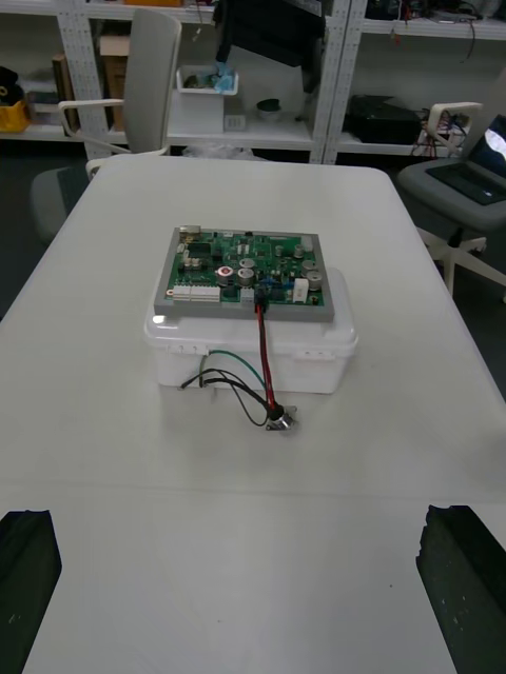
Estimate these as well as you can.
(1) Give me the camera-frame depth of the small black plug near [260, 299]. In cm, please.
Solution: 44.0cm.
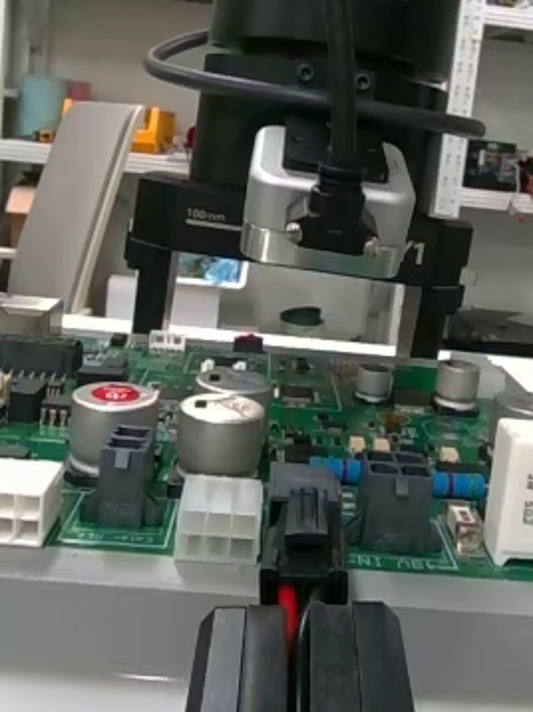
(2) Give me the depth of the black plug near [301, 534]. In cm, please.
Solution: 12.7cm.
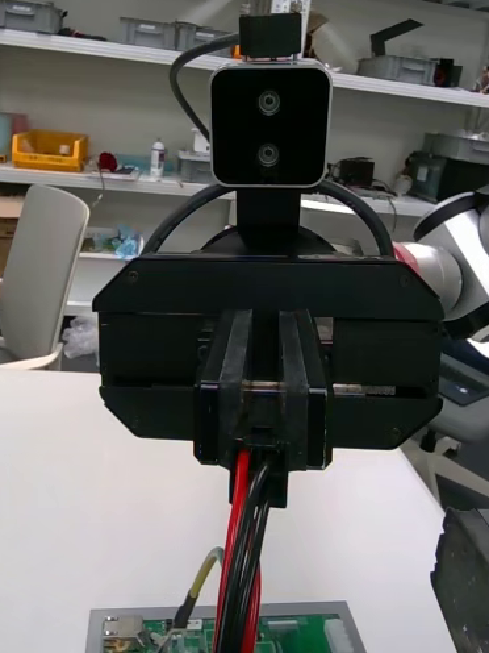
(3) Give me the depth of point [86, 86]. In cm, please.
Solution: 249.5cm.
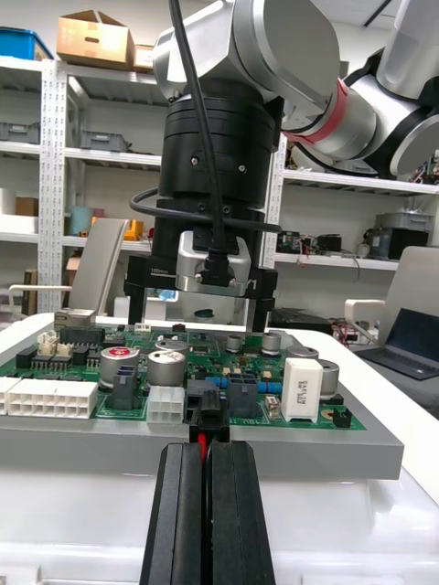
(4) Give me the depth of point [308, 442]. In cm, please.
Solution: 14.3cm.
